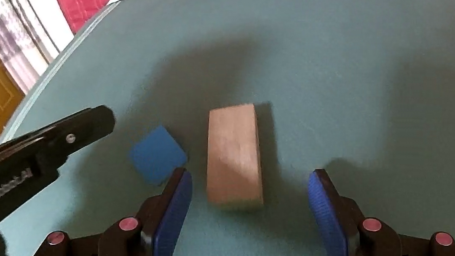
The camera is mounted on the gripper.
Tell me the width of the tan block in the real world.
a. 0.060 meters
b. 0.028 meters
b
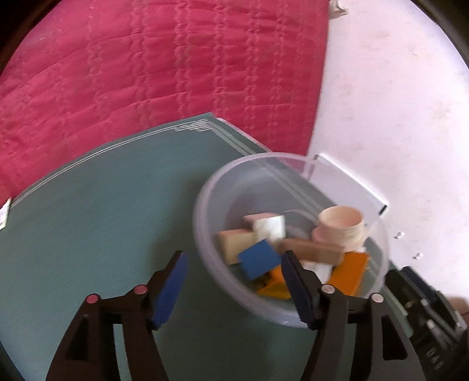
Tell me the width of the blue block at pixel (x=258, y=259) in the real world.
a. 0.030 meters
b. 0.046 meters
a
